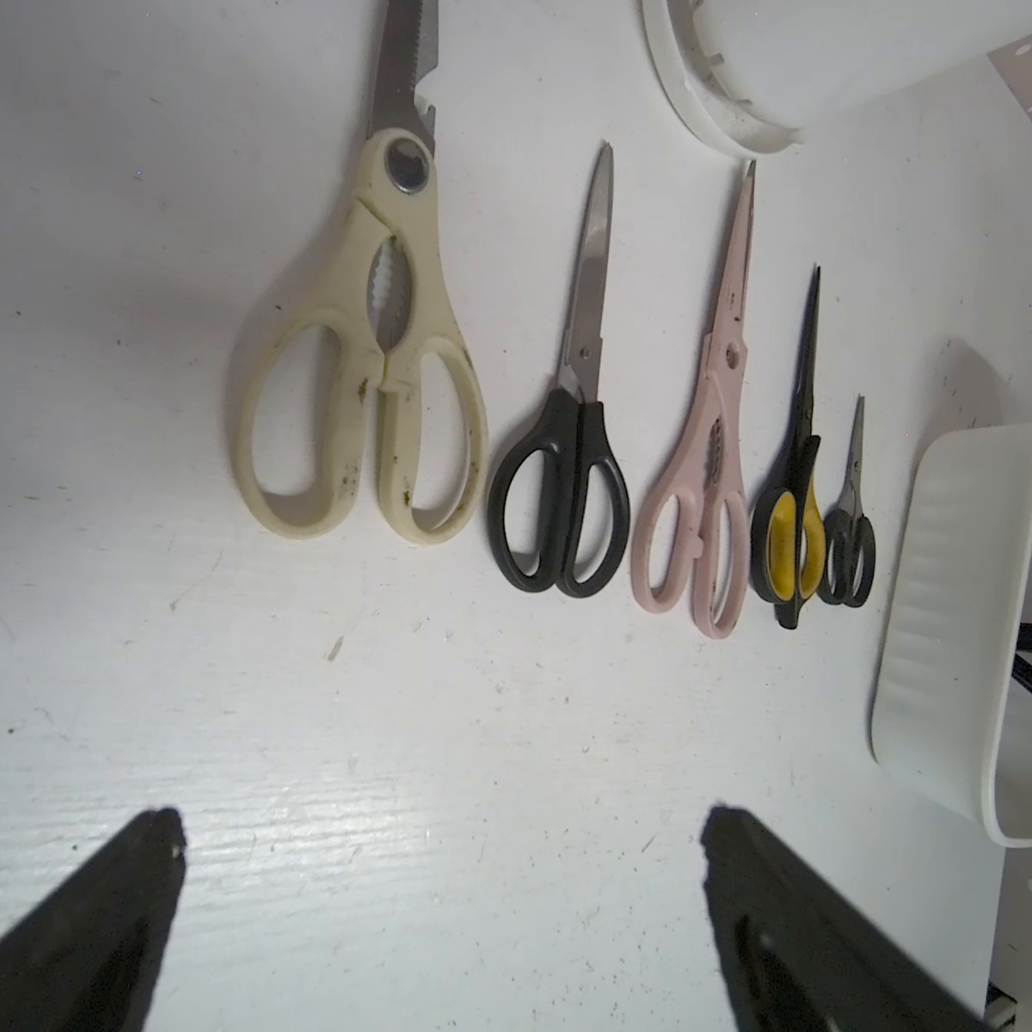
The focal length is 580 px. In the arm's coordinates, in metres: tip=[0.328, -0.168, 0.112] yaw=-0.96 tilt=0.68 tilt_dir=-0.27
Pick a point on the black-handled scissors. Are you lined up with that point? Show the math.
Black-handled scissors: pixel (847, 578)
Where the gripper would land if it went straight down: (276, 665)
Offset right in the picture ≈ 0.330 m
Offset up in the picture ≈ -0.005 m (measured in the arm's xy plane; from this camera angle, the point appears above the landing spot)
Picture right, in the arm's axes = (cos(yaw), sin(yaw)) = (cos(-0.96), sin(-0.96)) = (0.574, -0.819)
Picture up, in the arm's axes = (-sin(yaw), cos(yaw)) = (0.819, 0.574)
Move = offset right × picture right + offset up × picture up = 0.330 × (0.574, -0.819) + (-0.005) × (0.819, 0.574) = (0.185, -0.273) m
New position = tip + move = (0.328, -0.168) + (0.185, -0.273) = (0.513, -0.441) m
Distance to move = √(0.185² + (-0.273)²) = 0.330 m
Lined up (within 0.02 m)? 0.330 ≥ 0.02, so no
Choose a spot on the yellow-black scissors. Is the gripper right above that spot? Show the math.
Yellow-black scissors: pixel (790, 543)
Where the gripper would land if it went straight down: (276, 665)
Offset right in the picture ≈ 0.260 m
Offset up in the picture ≈ 0.019 m
Picture right, in the arm's axes = (cos(yaw), sin(yaw)) = (cos(-0.96), sin(-0.96)) = (0.574, -0.819)
Picture up, in the arm's axes = (-sin(yaw), cos(yaw)) = (0.819, 0.574)
Move = offset right × picture right + offset up × picture up = 0.260 × (0.574, -0.819) + 0.019 × (0.819, 0.574) = (0.165, -0.202) m
New position = tip + move = (0.328, -0.168) + (0.165, -0.202) = (0.493, -0.370) m
Distance to move = √(0.165² + (-0.202)²) = 0.261 m
Lined up (within 0.02 m)? 0.261 ≥ 0.02, so no
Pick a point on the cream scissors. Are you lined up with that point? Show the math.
Cream scissors: pixel (395, 191)
Where the gripper would land if it went straight down: (276, 665)
Offset right in the picture ≈ 0.036 m
Offset up in the picture ≈ 0.136 m
Picture right, in the arm's axes = (cos(yaw), sin(yaw)) = (cos(-0.96), sin(-0.96)) = (0.574, -0.819)
Picture up, in the arm's axes = (-sin(yaw), cos(yaw)) = (0.819, 0.574)
Move = offset right × picture right + offset up × picture up = 0.036 × (0.574, -0.819) + 0.136 × (0.819, 0.574) = (0.132, 0.049) m
New position = tip + move = (0.328, -0.168) + (0.132, 0.049) = (0.460, -0.119) m
Distance to move = √(0.132² + 0.049²) = 0.141 m
Lined up (within 0.02 m)? 0.141 ≥ 0.02, so no
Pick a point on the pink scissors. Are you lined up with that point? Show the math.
Pink scissors: pixel (704, 470)
Where the gripper would land if it went straight down: (276, 665)
Offset right in the picture ≈ 0.201 m
Offset up in the picture ≈ 0.055 m
Picture right, in the arm's axes = (cos(yaw), sin(yaw)) = (cos(-0.96), sin(-0.96)) = (0.574, -0.819)
Picture up, in the arm's axes = (-sin(yaw), cos(yaw)) = (0.819, 0.574)
Move = offset right × picture right + offset up × picture up = 0.201 × (0.574, -0.819) + 0.055 × (0.819, 0.574) = (0.160, -0.133) m
New position = tip + move = (0.328, -0.168) + (0.160, -0.133) = (0.488, -0.301) m
Distance to move = √(0.160² + (-0.133)²) = 0.208 m
Lined up (within 0.02 m)? 0.208 ≥ 0.02, so no
